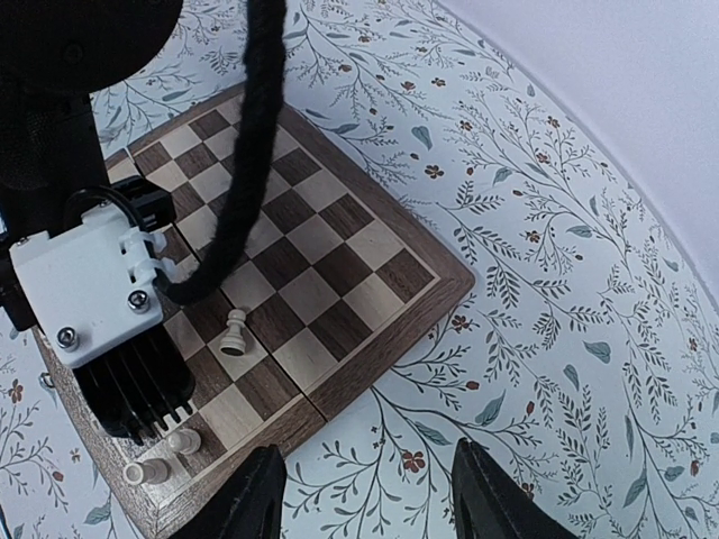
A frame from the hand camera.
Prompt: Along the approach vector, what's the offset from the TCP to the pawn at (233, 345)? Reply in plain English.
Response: 11.2 cm.

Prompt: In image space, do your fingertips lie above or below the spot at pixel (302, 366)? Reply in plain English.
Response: The fingertips appear below the spot at pixel (302, 366) in the frame.

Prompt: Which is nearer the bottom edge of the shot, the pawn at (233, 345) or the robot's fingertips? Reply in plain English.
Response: The robot's fingertips are nearer the bottom of the shot than the pawn at (233, 345).

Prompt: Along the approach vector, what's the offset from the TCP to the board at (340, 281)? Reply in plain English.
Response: 16.4 cm.

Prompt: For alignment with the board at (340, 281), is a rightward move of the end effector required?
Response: no

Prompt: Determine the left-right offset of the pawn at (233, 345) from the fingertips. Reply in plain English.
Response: Approximately 7.6 cm left.

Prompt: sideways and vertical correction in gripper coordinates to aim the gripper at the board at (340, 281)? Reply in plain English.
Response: Move 1.4 cm left and 3.0 cm down.

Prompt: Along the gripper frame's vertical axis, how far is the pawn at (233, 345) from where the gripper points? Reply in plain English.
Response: Move the gripper 4.6 cm down.

